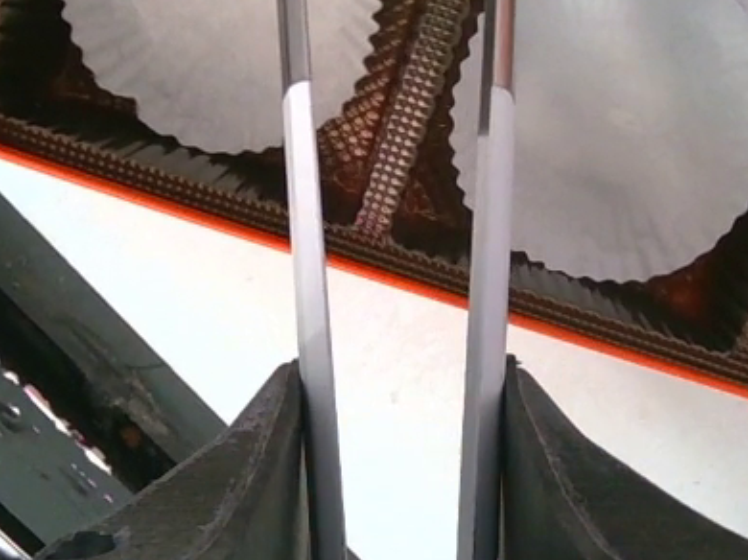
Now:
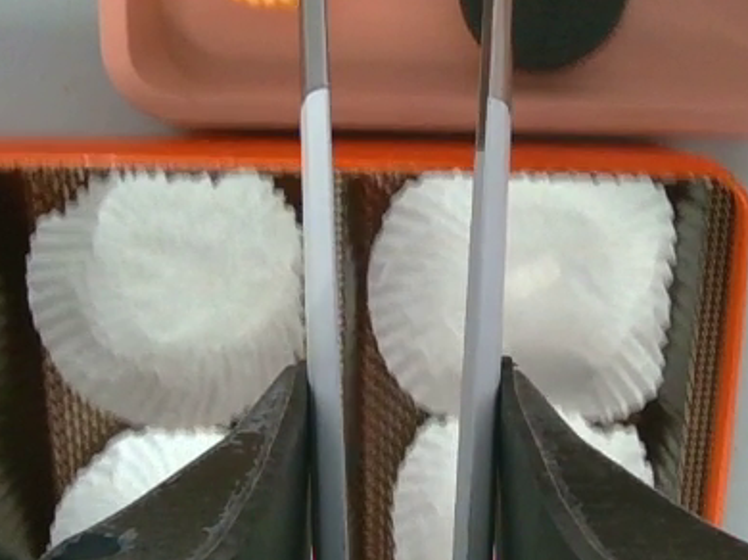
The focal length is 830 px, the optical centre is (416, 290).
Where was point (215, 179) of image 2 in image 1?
out of view
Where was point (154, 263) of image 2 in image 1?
out of view
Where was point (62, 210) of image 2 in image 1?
out of view
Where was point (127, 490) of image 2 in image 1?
out of view
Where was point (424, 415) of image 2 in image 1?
out of view
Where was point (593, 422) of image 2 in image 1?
out of view
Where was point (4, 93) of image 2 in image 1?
out of view
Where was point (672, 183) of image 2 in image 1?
out of view
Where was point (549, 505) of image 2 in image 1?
on the gripper
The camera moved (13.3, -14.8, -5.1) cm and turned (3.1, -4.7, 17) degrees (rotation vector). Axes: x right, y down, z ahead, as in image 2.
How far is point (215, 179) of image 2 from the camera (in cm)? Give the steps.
Same point in image 1: out of view, so can't triangulate
Depth ≈ 24.2 cm
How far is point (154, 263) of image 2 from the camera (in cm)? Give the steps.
Same point in image 1: out of view, so can't triangulate
Depth ≈ 26.1 cm
